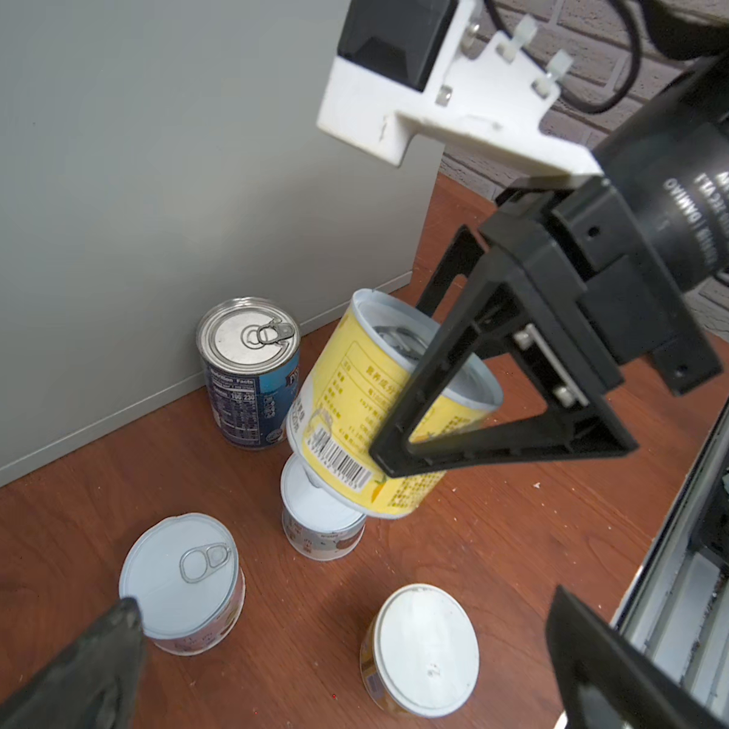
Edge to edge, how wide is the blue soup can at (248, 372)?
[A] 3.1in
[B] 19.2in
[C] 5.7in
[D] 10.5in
[A] 3.1in
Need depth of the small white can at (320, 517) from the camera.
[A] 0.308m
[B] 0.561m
[A] 0.308m
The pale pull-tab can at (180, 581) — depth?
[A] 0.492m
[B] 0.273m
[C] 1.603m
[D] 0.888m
[B] 0.273m
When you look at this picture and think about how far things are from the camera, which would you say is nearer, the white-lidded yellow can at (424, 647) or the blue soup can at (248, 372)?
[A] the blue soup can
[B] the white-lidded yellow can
[B] the white-lidded yellow can
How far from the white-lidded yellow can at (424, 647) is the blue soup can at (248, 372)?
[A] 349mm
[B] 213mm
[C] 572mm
[B] 213mm
